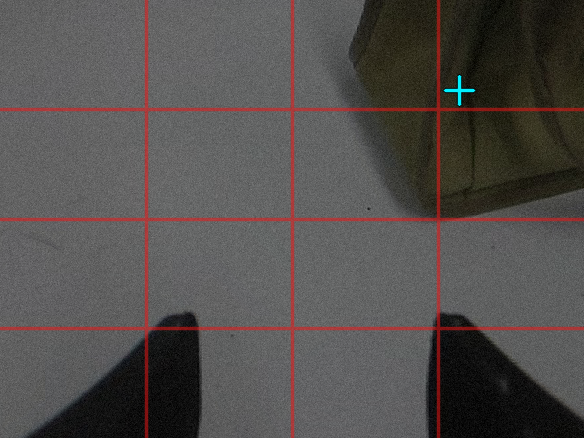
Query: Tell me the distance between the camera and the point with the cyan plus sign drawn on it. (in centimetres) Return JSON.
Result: {"answer_cm": 37.6}
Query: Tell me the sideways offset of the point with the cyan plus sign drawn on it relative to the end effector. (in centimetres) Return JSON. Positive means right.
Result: {"right_cm": 8.8}
